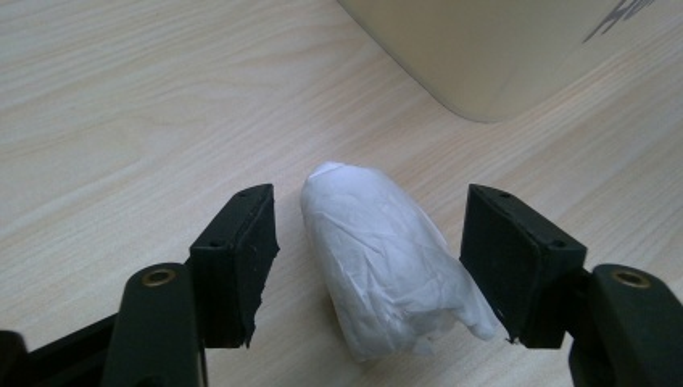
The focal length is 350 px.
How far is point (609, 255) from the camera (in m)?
0.145
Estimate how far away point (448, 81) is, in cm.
16.3
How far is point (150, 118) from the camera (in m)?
0.166
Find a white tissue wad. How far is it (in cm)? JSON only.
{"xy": [401, 286], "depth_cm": 9.3}
